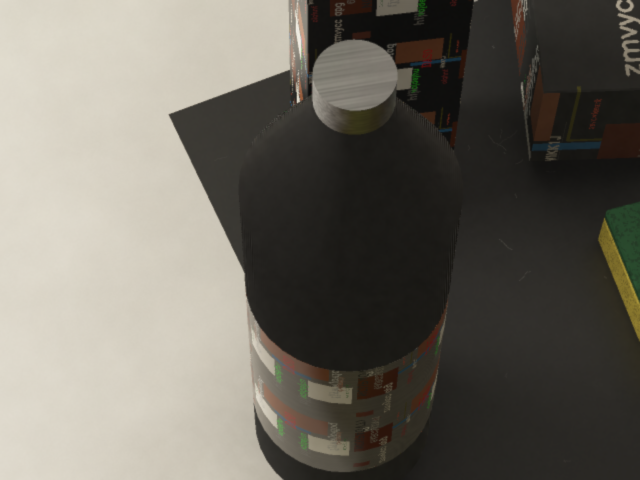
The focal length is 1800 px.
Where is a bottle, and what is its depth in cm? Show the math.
Position in the image: (347, 272)
Edges: (243, 260), (453, 260)
Apparent size = 453 - 243 = 210 px
True size ~ 8.4 cm
Distance = focal length * true size / apparent size = 1800 * 8.4 / 210 = 72.0 cm
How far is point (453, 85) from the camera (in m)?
0.862
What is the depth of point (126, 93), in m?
1.003
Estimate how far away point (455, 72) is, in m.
0.853
